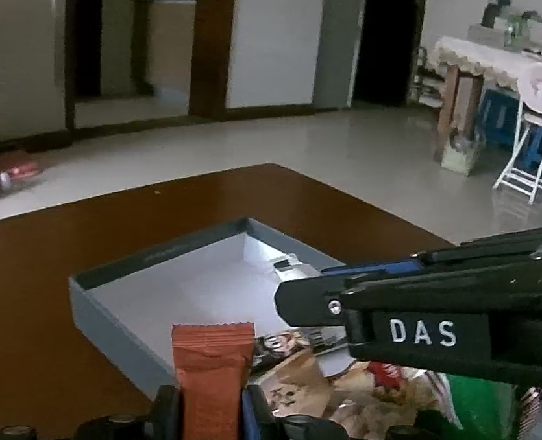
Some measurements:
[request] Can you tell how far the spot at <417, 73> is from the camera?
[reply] 4.83m
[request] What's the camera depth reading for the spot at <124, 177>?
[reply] 2.02m
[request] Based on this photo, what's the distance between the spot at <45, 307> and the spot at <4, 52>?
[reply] 2.10m
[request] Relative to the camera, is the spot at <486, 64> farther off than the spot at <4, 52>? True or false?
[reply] true
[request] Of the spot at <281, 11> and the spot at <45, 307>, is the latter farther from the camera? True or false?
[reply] false
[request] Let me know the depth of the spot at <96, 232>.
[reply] 0.46m
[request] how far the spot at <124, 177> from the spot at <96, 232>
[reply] 1.63m
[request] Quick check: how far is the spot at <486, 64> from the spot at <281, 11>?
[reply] 1.40m
